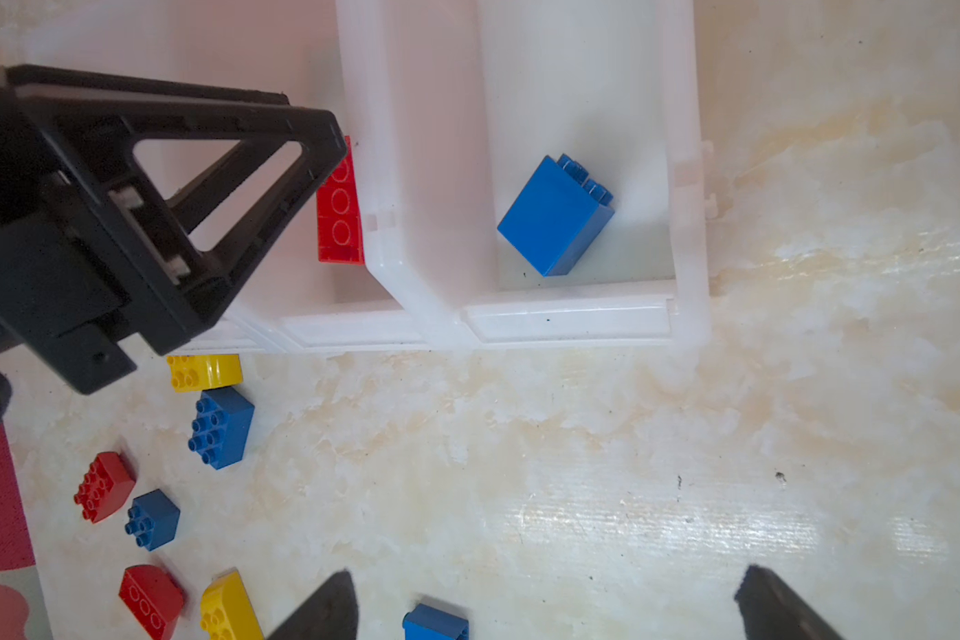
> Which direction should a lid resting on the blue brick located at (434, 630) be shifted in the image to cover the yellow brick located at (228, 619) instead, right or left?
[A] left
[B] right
A
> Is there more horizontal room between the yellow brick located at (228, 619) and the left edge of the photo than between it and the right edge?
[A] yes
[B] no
B
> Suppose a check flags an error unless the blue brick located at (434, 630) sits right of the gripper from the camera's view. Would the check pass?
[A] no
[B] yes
A
